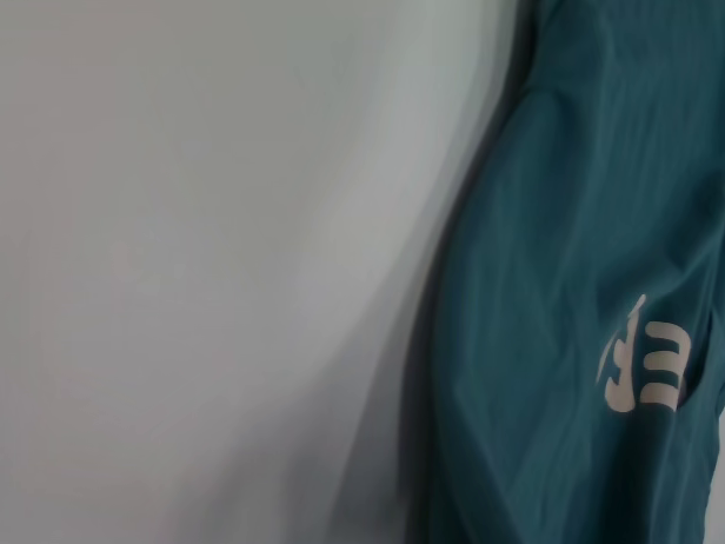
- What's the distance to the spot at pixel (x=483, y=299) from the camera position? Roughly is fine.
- About 24 centimeters.
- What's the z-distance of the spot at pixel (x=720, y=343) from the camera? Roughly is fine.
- About 49 centimeters.
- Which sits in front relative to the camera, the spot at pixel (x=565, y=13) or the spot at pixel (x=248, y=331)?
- The spot at pixel (x=248, y=331).
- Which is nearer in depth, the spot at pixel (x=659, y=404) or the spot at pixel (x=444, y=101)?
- The spot at pixel (x=444, y=101).
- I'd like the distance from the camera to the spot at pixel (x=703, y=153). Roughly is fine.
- About 46 centimeters.
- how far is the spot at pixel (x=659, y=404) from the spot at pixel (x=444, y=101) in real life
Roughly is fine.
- About 22 centimeters.
